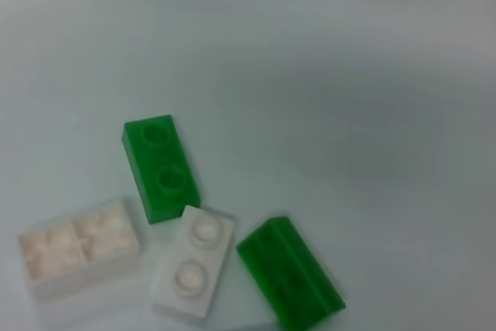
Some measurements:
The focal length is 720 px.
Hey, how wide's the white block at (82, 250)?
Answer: 2.1 cm.
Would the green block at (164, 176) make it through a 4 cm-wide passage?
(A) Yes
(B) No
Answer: (A) Yes
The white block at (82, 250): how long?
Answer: 3.3 cm.
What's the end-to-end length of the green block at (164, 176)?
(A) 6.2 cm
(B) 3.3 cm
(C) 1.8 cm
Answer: (B) 3.3 cm
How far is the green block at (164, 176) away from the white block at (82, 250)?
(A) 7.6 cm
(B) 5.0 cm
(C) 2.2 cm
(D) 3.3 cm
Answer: (D) 3.3 cm
